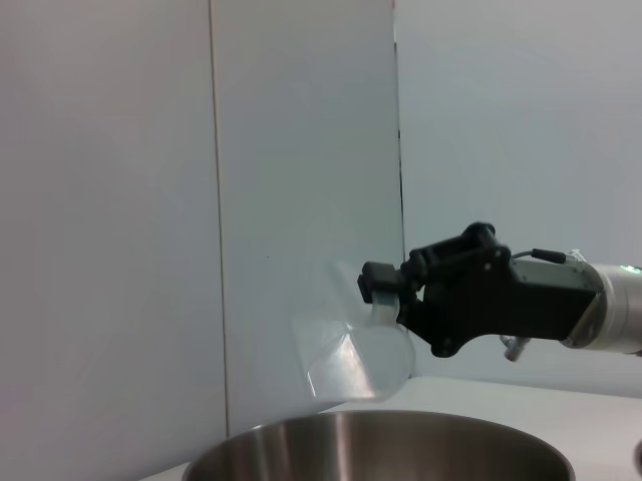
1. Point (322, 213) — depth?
83.9 cm
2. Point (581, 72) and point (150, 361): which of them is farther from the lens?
Point (581, 72)
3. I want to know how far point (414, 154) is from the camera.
98.8 cm
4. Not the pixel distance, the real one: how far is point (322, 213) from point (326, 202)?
1.8 cm
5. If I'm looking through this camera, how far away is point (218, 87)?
70.1 cm
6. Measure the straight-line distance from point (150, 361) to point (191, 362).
5.1 cm
